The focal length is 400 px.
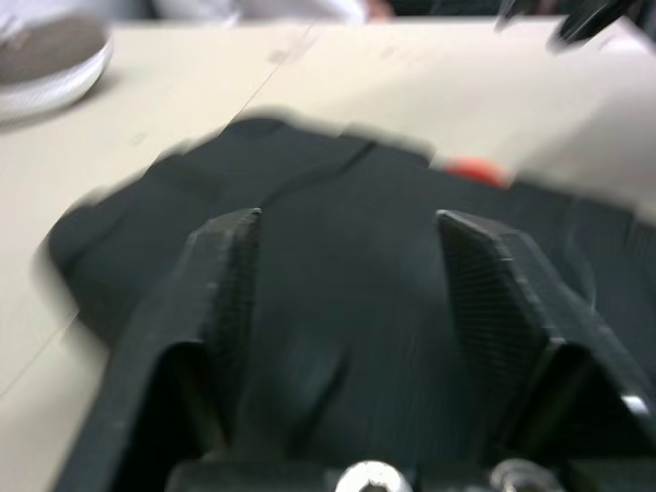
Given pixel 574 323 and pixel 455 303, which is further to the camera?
pixel 455 303

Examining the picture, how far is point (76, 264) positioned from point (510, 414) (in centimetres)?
16.1

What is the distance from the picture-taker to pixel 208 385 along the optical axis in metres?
0.062

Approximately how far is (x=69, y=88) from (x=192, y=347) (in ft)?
1.529

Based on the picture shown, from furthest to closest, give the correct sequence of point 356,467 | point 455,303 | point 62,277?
point 62,277, point 455,303, point 356,467

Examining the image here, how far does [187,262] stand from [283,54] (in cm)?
48.3

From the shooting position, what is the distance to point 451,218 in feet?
0.304

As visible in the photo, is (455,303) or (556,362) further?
(455,303)

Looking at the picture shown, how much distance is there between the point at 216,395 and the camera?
6.5 cm

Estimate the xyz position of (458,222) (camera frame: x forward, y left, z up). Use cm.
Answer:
(8.8, -2.8, 0.5)

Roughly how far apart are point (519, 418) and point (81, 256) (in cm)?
16.2

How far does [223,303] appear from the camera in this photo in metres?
0.064

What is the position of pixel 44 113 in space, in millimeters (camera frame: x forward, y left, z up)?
(404, 288, 136)

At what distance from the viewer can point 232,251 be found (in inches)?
2.74

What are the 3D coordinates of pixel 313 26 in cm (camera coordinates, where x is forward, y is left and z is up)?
(53.2, 2.0, 29.5)

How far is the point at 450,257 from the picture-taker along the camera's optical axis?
0.092 m

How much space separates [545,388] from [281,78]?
0.444 meters

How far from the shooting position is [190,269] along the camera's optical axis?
6.5cm

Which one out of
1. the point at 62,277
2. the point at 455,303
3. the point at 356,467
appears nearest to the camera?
the point at 356,467

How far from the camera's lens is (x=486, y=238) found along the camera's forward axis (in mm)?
74

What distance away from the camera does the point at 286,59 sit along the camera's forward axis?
47.5 cm

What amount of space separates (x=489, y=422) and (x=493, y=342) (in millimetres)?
16

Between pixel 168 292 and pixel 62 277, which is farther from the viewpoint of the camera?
pixel 62 277
